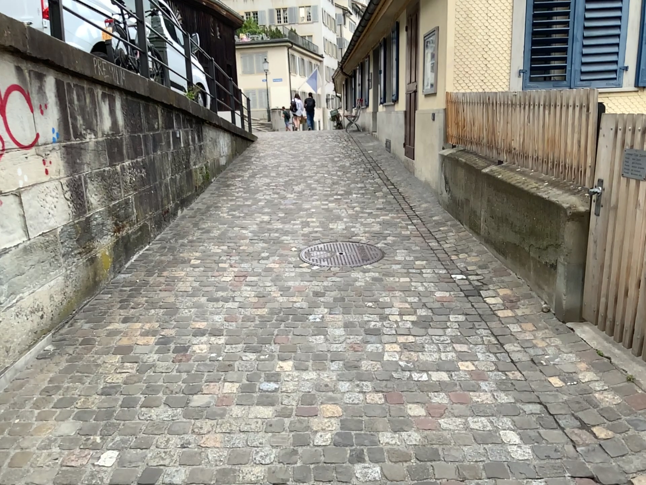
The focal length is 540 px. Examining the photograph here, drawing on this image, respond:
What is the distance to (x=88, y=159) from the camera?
3.71 m

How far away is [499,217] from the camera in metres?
4.23

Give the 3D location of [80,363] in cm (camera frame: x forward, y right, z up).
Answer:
(286, -125, -64)

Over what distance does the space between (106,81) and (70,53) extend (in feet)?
1.86

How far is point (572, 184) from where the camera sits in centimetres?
325

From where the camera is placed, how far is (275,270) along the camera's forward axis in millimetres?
4215

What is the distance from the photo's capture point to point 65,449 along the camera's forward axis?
7.19 ft

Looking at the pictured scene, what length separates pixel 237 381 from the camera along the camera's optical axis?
2674 millimetres

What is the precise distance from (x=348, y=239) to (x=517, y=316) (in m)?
1.97

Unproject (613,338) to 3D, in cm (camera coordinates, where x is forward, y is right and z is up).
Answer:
(286, 156, -51)

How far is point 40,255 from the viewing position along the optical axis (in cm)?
304

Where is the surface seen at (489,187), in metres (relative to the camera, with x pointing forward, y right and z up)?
(4.39, 1.40, 0.45)

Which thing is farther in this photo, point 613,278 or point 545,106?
point 545,106

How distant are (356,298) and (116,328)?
1.53 m

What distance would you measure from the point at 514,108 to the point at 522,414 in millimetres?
2468

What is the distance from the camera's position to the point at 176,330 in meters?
3.22

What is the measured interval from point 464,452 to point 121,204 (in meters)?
3.26

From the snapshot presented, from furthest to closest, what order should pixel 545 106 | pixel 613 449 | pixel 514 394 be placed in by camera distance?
pixel 545 106 > pixel 514 394 > pixel 613 449

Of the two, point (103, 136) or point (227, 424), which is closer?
point (227, 424)

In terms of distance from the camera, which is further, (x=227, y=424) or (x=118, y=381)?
(x=118, y=381)

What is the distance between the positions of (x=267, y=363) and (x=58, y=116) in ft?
6.45

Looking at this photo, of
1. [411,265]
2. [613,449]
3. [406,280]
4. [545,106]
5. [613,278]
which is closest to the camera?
[613,449]

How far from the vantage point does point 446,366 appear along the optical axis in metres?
2.79
